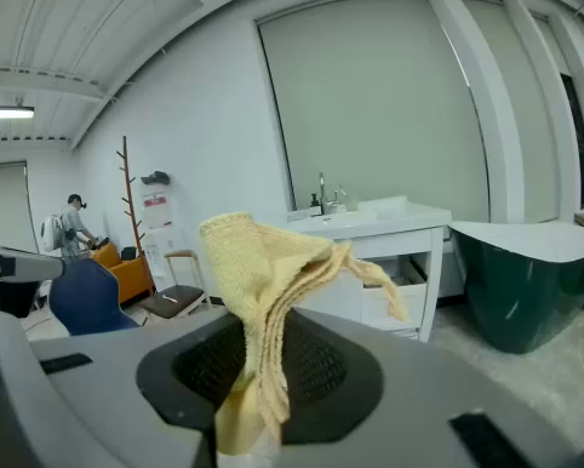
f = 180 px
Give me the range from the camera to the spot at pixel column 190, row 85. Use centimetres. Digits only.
119.7

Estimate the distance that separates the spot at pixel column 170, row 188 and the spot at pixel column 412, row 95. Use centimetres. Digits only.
219.6

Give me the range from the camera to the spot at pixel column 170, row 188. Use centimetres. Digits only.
148.1

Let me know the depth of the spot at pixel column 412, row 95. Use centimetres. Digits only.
100.6

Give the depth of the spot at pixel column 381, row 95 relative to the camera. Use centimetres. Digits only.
106.0

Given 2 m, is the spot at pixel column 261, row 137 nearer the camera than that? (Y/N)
Y

